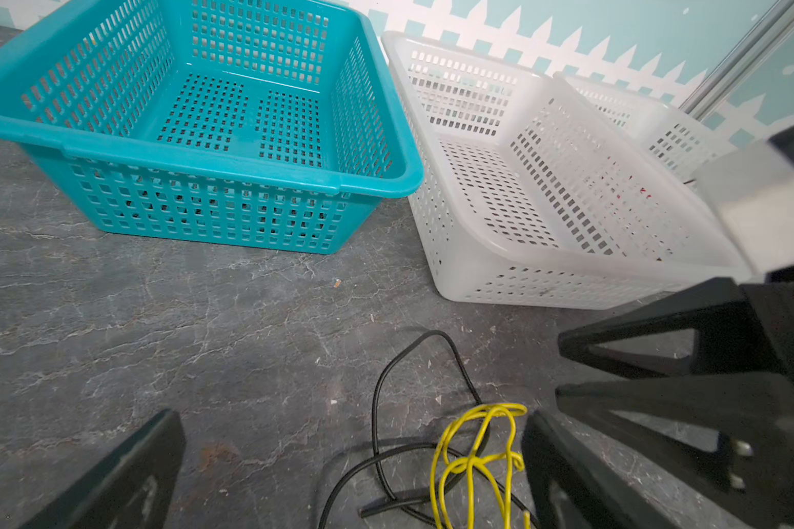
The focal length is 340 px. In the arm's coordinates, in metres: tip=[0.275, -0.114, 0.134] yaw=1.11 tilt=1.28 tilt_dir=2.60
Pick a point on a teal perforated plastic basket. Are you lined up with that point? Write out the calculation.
Teal perforated plastic basket: pixel (192, 155)
Going straight down, the gripper lands at: (285, 521)
Gap right in the image ≈ -0.081 m
Gap up in the image ≈ 0.129 m
Image right, in the arm's axes = (cos(yaw), sin(yaw)) = (cos(1.11), sin(1.11)) = (0.445, 0.896)
Image up, in the arm's axes = (-sin(yaw), cos(yaw)) = (-0.896, 0.445)
Move = gap right × image right + gap up × image up = -0.081 × (0.445, 0.896) + 0.129 × (-0.896, 0.445) = (-0.152, -0.015) m
Target = tip + move = (0.275, -0.114) + (-0.152, -0.015) = (0.123, -0.129) m
Length of the move = √((-0.152)² + (-0.015)²) = 0.153 m
Lined up (within 0.02 m)? 0.153 ≥ 0.02, so no
